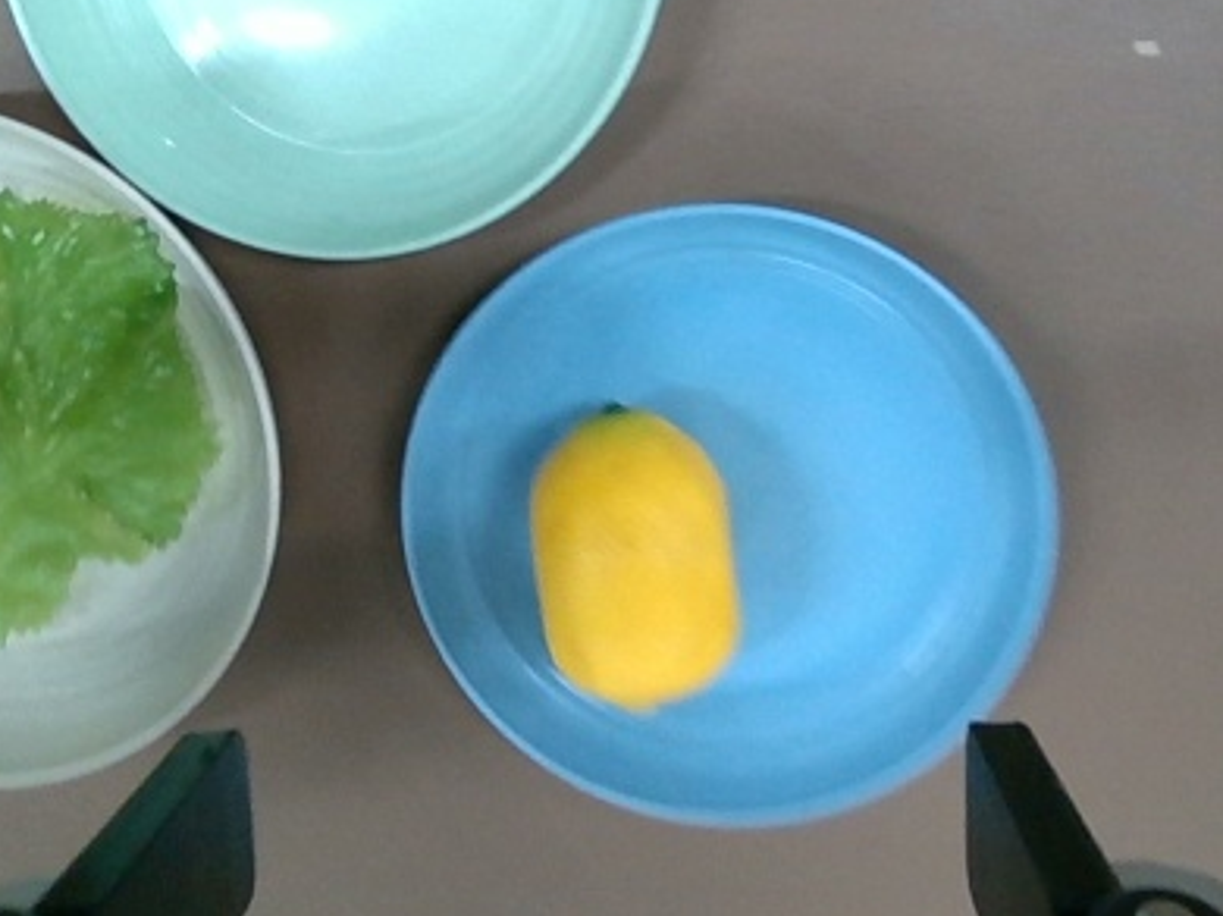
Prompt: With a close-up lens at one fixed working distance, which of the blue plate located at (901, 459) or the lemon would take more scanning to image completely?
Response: the blue plate

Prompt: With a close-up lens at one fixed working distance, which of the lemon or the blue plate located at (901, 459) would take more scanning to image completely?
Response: the blue plate

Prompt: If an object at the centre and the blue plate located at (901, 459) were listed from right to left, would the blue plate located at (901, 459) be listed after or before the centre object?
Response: before

